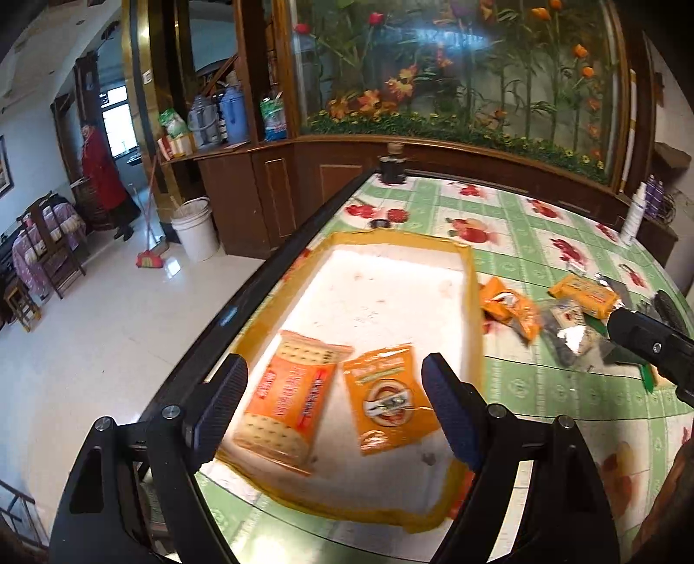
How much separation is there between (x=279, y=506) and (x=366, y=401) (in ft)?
0.36

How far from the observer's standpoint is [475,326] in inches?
8.10

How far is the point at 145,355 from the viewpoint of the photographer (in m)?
1.15

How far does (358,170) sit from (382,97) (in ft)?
1.32

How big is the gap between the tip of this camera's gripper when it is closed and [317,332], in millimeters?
134

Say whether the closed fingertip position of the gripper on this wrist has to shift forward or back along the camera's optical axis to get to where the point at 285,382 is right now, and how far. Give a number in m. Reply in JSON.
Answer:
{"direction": "forward", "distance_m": 0.068}

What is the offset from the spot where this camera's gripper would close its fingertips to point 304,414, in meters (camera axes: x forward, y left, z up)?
(0.047, 0.021, -0.060)

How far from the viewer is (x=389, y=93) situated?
1.00 m

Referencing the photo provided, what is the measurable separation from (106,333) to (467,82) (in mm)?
2488

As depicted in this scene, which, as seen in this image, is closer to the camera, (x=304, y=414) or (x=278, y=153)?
(x=304, y=414)

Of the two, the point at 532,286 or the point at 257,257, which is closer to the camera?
the point at 532,286

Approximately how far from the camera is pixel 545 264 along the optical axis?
319 millimetres

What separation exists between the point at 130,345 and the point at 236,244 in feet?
3.12

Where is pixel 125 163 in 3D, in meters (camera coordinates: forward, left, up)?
(2.909, 3.264, 1.892)

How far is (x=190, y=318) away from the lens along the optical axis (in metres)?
1.34

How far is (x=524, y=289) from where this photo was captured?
0.930ft

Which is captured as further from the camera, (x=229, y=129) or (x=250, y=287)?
(x=229, y=129)

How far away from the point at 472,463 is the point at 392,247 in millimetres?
293

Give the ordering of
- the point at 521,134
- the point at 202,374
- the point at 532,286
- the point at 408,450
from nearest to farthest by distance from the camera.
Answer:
the point at 408,450
the point at 202,374
the point at 532,286
the point at 521,134

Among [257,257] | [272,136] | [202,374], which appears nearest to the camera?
[202,374]

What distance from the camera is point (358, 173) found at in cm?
126.9

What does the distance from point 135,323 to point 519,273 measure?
71.63 inches

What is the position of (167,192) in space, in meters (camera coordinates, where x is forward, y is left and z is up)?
(1.728, 1.310, 0.724)

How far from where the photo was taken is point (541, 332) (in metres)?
0.23

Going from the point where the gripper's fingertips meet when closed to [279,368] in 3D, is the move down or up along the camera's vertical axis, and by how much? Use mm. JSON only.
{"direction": "down", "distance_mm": 34}

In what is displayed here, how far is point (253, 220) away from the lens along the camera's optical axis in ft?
4.93

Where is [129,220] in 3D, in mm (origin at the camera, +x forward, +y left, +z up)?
(2636, 2623, 830)
